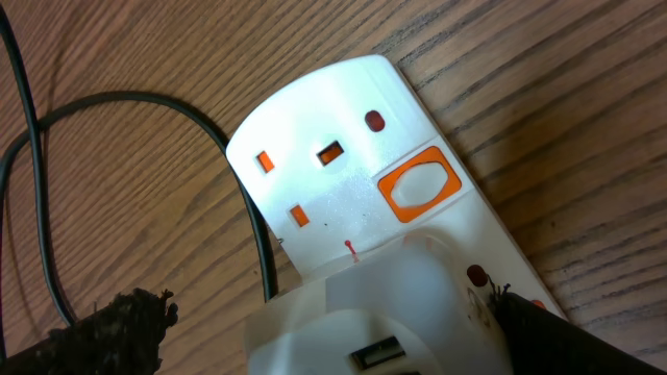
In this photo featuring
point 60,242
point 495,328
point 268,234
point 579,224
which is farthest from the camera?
point 60,242

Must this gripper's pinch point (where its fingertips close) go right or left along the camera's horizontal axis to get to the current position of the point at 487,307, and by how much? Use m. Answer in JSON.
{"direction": "right", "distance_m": 0.041}

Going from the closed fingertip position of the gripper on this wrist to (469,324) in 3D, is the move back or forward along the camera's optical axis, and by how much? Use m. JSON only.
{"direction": "back", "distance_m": 0.023}

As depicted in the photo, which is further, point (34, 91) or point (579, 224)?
point (34, 91)

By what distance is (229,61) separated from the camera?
0.14 metres

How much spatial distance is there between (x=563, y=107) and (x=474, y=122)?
2.6 centimetres

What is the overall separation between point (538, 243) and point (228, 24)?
145 millimetres

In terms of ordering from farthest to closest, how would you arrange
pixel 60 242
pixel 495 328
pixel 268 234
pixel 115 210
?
pixel 60 242
pixel 115 210
pixel 268 234
pixel 495 328

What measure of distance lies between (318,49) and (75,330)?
0.369ft

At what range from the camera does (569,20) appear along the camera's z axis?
100 millimetres

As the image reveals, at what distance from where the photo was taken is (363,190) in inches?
4.11

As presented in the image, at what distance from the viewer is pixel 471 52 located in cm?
11.0

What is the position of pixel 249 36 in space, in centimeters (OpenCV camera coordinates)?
(-3.3, -6.2, 13.9)

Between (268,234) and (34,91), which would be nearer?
(268,234)

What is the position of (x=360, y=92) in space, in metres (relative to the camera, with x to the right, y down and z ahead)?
(0.009, -0.028, 0.101)

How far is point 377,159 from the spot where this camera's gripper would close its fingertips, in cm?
4.6

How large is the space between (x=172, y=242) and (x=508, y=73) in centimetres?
16.8

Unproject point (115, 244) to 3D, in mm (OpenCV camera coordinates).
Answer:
(-124, 33, 193)

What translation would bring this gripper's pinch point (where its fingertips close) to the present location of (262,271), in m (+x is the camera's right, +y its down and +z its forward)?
(-0.031, 0.004, 0.058)

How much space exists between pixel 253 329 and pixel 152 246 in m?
0.11

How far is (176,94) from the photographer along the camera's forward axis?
0.519ft

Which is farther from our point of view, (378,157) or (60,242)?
(60,242)

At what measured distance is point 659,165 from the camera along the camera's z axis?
0.321 feet

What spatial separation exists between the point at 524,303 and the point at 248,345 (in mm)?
74

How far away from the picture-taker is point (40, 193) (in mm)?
206

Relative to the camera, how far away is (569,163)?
4.15 inches

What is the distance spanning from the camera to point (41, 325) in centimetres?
23.7
